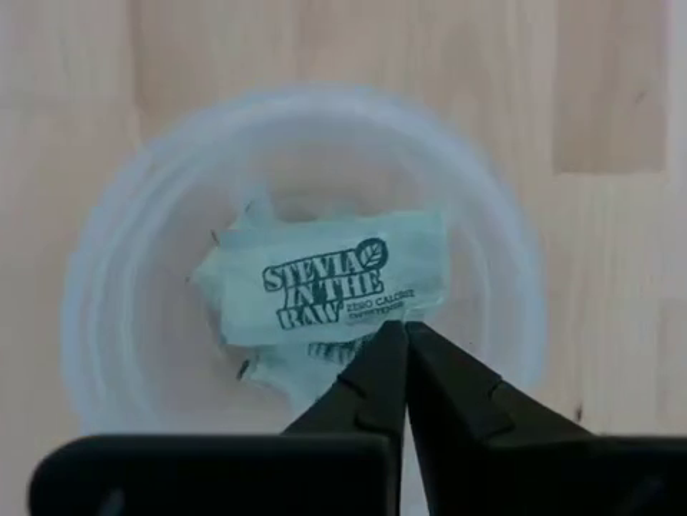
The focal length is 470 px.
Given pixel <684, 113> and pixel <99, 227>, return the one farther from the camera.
Pixel <684, 113>
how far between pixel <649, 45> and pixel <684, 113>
1.2 in
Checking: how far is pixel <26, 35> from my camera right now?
5.4 in
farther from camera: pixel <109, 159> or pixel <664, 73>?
Pixel <664, 73>
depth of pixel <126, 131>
5.6 in
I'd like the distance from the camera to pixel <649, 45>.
6.7 in
